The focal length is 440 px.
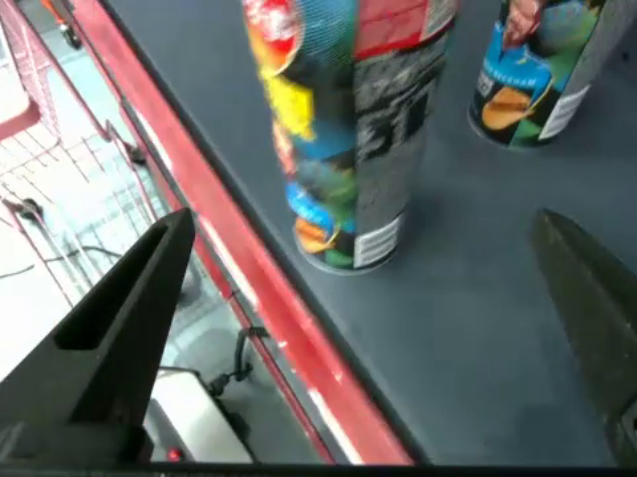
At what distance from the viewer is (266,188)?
0.999 ft

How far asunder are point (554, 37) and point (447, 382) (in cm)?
18.7

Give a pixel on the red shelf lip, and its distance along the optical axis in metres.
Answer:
(278,312), 0.273 metres

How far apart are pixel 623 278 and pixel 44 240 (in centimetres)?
161.5

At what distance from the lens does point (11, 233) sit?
1.455 m

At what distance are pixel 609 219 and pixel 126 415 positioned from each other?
29.0 cm

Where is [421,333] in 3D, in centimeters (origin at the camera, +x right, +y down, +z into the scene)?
(5.6, 5.1, 23.9)

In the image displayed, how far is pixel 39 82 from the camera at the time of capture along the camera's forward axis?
29.70 inches

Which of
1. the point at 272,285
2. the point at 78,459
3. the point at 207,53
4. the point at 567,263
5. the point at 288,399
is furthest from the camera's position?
the point at 288,399

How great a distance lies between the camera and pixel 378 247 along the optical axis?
0.773 ft

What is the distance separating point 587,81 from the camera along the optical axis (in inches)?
9.98

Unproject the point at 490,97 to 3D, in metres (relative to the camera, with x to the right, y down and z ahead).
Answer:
(0.110, -0.091, 0.279)

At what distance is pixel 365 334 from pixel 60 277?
1.367 meters

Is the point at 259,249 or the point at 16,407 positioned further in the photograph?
the point at 259,249

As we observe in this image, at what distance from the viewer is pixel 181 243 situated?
112mm

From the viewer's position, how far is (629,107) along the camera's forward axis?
12.35 inches

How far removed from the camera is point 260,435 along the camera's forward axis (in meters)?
1.053

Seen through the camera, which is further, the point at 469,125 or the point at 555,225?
the point at 469,125

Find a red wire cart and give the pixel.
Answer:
(9, 159)
